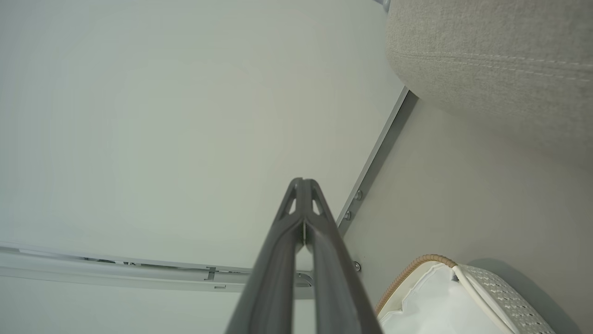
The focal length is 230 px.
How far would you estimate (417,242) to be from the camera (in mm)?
580

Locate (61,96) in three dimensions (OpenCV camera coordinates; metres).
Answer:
(-0.553, -0.167, 0.509)

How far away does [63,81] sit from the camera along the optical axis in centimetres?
49.6

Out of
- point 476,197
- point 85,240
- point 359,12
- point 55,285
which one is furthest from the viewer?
point 85,240

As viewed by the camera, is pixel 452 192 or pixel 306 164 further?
pixel 306 164

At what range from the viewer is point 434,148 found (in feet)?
1.928

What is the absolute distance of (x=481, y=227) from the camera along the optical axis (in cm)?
44.4

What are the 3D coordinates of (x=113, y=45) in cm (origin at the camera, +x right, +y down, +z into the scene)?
(-40.5, -26.9, 48.5)

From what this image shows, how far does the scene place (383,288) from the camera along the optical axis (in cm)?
65.7

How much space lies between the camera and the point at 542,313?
323 mm

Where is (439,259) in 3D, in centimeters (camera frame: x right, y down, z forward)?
(23.2, 14.9, 36.1)

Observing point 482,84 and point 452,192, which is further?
point 452,192

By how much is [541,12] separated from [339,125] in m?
0.533

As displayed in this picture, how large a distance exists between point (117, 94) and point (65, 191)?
348 millimetres

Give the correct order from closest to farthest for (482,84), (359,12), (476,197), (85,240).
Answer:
1. (482,84)
2. (476,197)
3. (359,12)
4. (85,240)

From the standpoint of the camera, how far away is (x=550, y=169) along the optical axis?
0.355 metres

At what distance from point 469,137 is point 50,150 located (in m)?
1.033

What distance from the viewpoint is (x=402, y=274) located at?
419 mm

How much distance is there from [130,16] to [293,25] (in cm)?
35.2

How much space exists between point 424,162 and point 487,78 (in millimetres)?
469

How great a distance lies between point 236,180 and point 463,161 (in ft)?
1.950

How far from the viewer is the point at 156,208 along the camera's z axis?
2.287 feet

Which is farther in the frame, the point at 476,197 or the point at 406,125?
the point at 406,125
